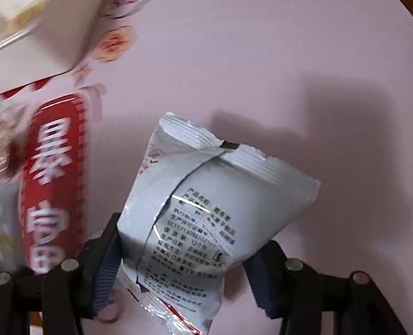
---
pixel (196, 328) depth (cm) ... 10.2
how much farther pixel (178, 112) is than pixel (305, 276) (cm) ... 12.3
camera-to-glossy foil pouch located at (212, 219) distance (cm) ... 8.8
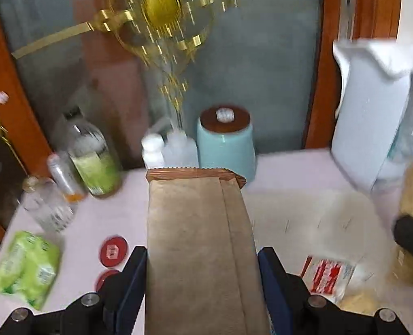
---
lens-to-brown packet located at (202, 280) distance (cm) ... 10.3
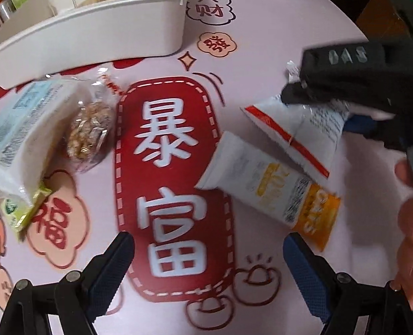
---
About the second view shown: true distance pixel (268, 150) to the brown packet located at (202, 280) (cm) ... 53.1
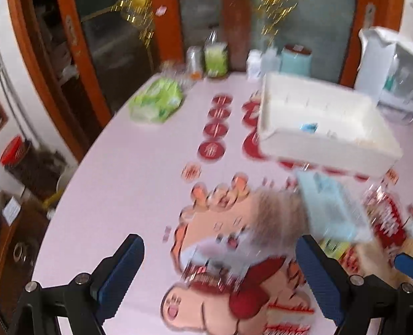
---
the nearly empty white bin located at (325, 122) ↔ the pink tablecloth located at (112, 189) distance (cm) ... 53.3
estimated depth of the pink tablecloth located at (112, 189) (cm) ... 37.6
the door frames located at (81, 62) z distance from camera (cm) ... 73.1
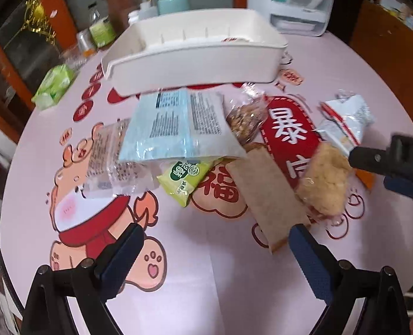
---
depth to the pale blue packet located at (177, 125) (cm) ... 19.3
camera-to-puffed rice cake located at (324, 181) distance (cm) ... 16.9
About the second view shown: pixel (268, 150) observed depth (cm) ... 60.2
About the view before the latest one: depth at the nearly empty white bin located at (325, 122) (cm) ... 46.8
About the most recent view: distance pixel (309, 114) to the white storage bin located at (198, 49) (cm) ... 20.5
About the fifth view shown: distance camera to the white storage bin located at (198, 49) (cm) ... 22.6
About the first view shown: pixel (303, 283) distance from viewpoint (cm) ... 7.1
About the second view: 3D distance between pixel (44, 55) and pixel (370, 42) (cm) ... 56.3
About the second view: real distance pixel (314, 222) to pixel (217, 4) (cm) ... 40.9
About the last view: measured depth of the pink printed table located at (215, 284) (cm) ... 16.4
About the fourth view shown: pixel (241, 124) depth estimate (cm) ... 47.6
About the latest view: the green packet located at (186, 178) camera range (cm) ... 20.4
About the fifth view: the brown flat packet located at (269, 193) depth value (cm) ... 19.1
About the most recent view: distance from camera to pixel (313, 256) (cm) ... 7.2
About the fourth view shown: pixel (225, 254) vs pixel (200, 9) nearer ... pixel (225, 254)
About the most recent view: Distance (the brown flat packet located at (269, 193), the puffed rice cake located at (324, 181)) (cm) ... 6.6
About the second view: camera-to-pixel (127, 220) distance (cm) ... 44.4
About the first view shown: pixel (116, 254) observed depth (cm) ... 9.3
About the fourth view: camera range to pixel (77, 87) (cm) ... 103.6
